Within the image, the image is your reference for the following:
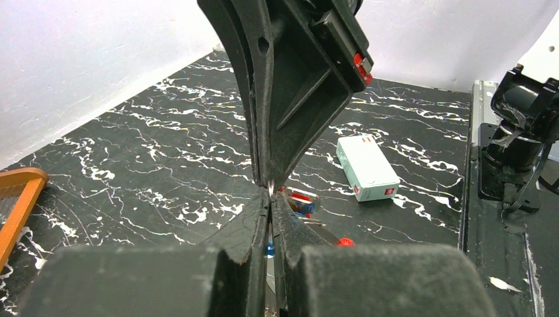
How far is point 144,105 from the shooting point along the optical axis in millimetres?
644

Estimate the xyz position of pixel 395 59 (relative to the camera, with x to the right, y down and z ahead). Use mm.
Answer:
(295, -247, 691)

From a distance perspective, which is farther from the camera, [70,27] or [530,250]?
[70,27]

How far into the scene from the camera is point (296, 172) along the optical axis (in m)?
0.455

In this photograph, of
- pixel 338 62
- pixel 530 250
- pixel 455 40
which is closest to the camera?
pixel 338 62

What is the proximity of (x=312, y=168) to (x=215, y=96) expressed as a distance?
1.060 feet

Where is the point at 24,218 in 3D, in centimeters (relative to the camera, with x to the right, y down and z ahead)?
(-33.8, 7.8, 38.1)

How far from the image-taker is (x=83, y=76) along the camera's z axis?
588 millimetres

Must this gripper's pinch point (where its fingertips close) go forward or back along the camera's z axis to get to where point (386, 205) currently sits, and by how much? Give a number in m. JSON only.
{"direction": "forward", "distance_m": 0.248}

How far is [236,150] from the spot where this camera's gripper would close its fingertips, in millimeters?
364

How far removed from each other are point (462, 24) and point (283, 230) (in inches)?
28.15

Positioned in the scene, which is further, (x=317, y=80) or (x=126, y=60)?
(x=126, y=60)

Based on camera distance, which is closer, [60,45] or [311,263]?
[311,263]

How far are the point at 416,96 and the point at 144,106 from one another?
1.987 ft

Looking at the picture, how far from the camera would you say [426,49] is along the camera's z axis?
652 millimetres

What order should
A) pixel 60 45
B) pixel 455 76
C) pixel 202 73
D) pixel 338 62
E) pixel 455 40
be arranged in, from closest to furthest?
pixel 338 62 → pixel 60 45 → pixel 455 40 → pixel 455 76 → pixel 202 73

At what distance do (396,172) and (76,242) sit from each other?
18.45 inches

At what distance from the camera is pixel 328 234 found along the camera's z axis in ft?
1.196

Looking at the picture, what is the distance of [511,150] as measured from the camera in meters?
0.414

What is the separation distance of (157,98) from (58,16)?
0.227 metres

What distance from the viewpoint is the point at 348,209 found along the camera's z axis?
0.396 m

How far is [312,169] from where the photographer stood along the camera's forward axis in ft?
1.513

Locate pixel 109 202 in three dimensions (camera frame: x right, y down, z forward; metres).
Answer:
(-0.246, 0.062, 0.424)

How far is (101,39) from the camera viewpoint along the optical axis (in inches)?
23.54

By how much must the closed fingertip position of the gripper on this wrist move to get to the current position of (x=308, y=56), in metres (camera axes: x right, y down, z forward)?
(0.022, -0.079, 0.017)

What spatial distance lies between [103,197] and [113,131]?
0.187 metres

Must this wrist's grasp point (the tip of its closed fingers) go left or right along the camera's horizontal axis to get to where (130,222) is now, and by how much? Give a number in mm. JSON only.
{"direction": "left", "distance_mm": 198}
